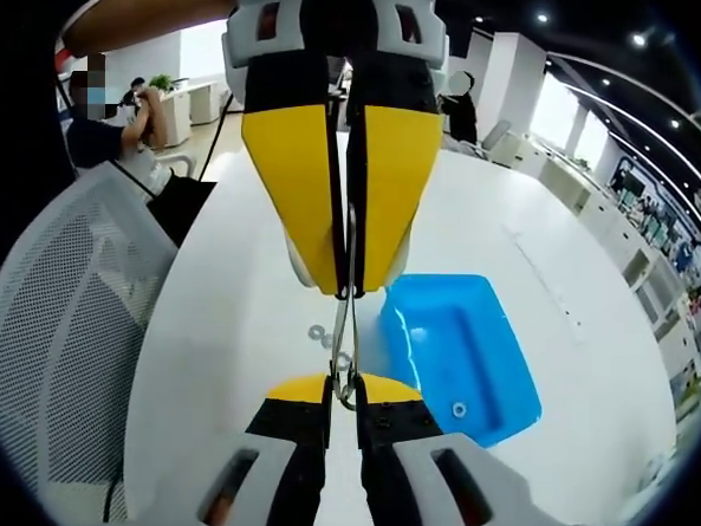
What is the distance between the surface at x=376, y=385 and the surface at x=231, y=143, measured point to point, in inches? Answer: about 122 inches
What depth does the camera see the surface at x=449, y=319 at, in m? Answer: about 0.26 metres
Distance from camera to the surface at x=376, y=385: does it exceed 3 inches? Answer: yes
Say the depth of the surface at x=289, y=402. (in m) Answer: about 0.08 metres
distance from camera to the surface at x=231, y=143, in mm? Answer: about 2447 millimetres
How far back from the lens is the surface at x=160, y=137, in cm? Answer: about 223 centimetres
